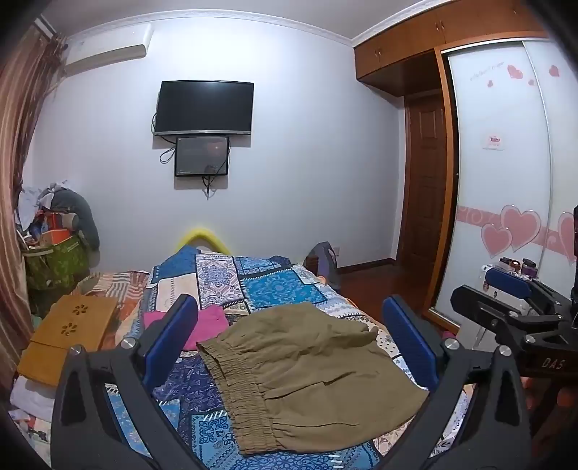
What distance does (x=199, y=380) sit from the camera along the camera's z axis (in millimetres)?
343

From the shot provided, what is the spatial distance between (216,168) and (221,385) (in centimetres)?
144.5

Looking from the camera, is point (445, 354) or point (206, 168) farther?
point (206, 168)

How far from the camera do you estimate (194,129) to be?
1.362 m

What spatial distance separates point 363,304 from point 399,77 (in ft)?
6.984

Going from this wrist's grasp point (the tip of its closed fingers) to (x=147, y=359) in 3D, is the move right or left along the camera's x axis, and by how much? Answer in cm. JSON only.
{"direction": "left", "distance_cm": 5.2}

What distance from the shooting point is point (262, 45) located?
140.8 cm

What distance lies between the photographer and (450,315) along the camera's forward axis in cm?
118.4

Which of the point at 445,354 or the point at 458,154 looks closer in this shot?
the point at 445,354

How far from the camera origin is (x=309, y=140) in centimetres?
179.3

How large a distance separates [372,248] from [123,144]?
2.614 metres

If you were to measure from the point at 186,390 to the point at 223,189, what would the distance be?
1.471 meters

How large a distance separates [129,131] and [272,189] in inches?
50.33

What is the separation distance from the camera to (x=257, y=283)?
845mm

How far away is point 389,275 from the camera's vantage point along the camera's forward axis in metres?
2.244

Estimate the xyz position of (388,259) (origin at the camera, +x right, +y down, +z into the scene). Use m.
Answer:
(1.204, 0.325, 2.516)

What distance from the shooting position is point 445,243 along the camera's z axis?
3.988ft

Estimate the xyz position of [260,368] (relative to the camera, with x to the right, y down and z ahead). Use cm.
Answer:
(-5.6, 25.8, 36.2)

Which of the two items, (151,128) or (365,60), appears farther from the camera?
(365,60)

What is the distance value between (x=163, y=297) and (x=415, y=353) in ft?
2.709

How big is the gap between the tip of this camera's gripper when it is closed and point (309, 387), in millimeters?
287

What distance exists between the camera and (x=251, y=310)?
63.9cm

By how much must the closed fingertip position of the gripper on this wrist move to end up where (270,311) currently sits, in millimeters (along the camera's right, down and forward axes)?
(-52, 176, 439)

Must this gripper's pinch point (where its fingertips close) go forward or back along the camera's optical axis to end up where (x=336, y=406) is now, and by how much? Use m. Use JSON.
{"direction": "forward", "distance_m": 0.139}

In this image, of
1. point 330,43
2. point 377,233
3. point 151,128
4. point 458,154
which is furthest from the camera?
point 377,233

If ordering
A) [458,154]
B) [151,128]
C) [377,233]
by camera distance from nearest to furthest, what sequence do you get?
[458,154] → [151,128] → [377,233]

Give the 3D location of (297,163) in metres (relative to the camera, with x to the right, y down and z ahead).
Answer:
(0.063, -0.581, 1.805)
